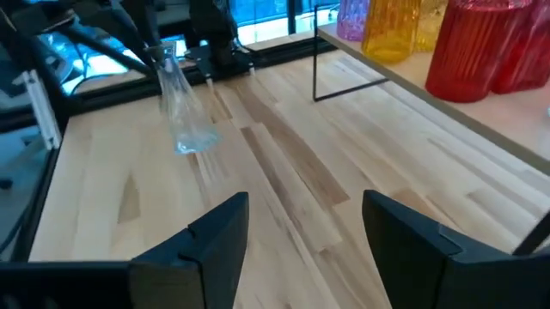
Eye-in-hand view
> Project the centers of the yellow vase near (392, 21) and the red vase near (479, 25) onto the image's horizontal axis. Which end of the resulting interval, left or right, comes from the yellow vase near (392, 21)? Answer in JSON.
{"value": "left"}
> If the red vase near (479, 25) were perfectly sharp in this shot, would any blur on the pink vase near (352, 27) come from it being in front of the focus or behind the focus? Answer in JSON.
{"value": "behind the focus"}
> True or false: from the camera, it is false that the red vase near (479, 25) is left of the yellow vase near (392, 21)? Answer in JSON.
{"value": "true"}
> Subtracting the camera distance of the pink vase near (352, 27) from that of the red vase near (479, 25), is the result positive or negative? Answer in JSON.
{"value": "negative"}
